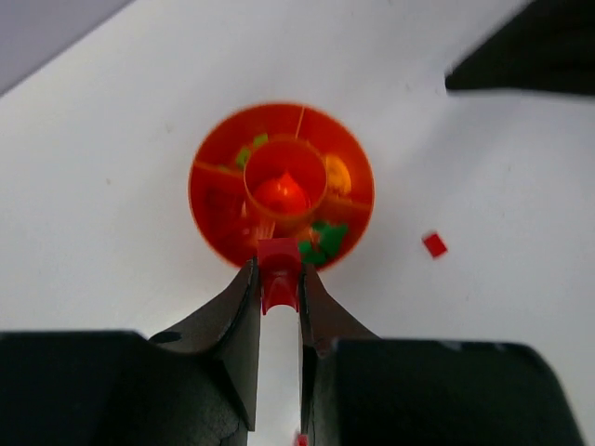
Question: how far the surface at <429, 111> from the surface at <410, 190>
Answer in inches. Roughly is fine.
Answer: 4 inches

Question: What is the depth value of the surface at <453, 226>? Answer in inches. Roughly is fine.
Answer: 16 inches

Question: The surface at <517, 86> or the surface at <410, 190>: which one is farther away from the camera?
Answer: The surface at <410, 190>

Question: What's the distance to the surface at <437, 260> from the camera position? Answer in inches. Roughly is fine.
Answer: 15 inches

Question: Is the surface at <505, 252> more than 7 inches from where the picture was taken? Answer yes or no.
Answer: Yes

